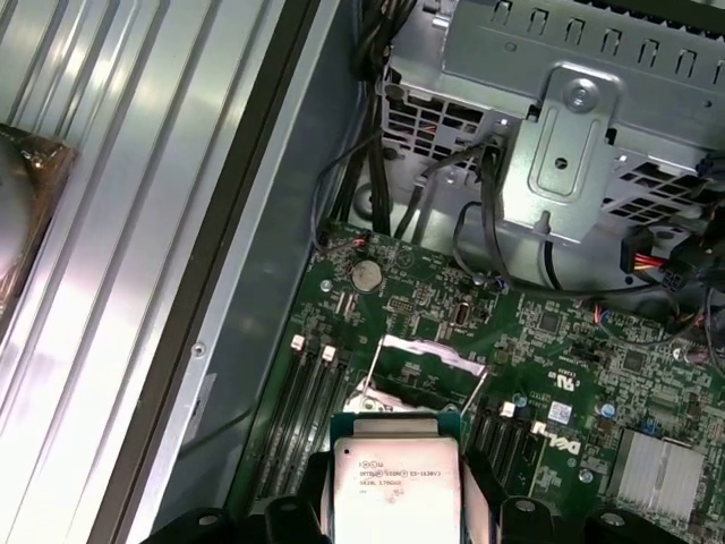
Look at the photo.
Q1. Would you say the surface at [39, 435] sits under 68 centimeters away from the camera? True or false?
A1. true

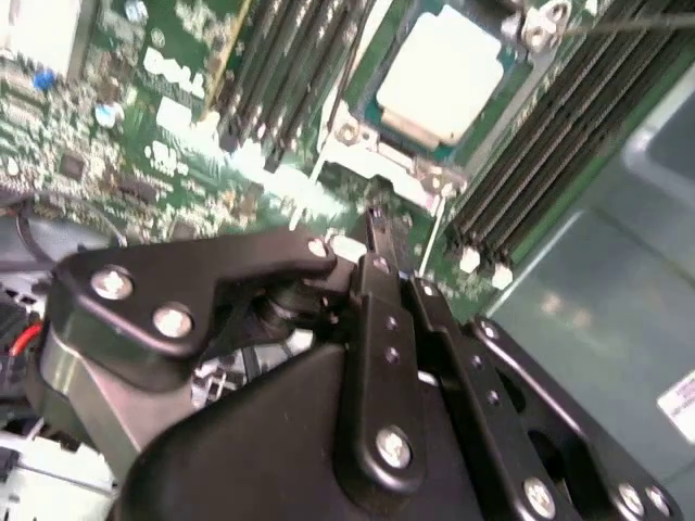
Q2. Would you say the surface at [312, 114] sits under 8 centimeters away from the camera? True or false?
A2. false

